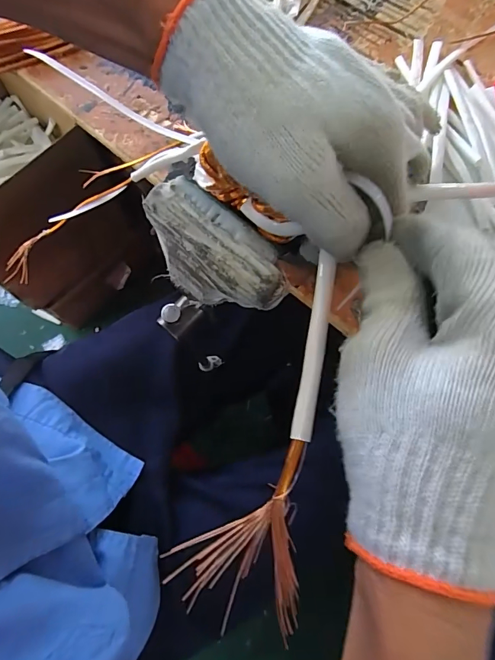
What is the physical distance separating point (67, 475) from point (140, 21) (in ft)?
1.20

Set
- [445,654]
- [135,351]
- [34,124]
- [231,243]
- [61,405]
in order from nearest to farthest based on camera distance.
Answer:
[445,654] → [231,243] → [61,405] → [135,351] → [34,124]

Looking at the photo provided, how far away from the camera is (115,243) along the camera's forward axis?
1.02 m

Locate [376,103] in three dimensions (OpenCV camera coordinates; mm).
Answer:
(56, -99, 171)

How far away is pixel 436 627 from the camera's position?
137 mm

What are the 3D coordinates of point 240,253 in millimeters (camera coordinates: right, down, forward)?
(-5, -46, 238)

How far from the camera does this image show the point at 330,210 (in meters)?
0.17

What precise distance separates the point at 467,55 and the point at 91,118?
0.44 m

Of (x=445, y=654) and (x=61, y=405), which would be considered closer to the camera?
(x=445, y=654)

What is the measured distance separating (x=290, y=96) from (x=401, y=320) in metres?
0.10

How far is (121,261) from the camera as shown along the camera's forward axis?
1134 mm

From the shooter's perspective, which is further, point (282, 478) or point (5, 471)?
point (5, 471)

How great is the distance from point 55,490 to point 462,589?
0.31 meters

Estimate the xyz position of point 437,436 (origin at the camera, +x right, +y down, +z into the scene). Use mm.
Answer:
(64, 35, 142)

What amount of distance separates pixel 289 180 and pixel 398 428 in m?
0.10

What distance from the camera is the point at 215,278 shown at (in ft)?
0.81

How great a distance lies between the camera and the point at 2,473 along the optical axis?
299 mm

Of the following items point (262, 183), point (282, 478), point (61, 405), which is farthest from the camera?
point (61, 405)

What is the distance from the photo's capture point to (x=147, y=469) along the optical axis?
0.46 meters

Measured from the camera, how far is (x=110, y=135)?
1.396 feet

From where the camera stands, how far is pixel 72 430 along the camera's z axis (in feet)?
1.43

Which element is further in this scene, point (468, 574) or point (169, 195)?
point (169, 195)

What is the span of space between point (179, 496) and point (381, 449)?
1.172 ft
